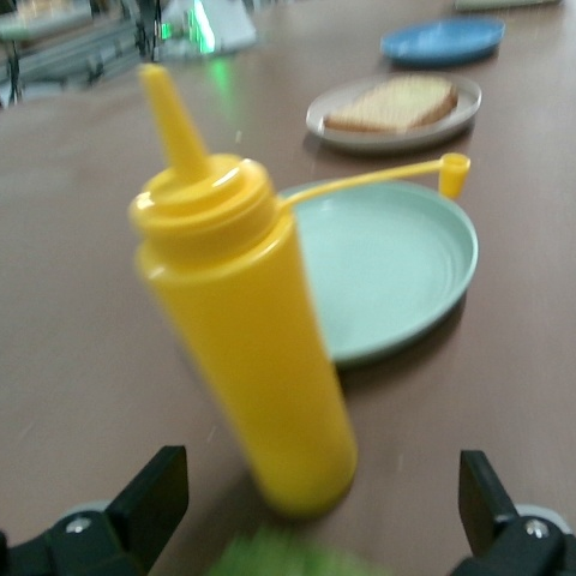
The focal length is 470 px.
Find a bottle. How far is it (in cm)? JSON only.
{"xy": [220, 267], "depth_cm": 12.2}
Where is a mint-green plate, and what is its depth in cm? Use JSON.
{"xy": [388, 246], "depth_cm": 34.7}
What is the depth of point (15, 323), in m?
0.34
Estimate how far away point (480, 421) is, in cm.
23.0
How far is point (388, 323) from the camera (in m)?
0.28
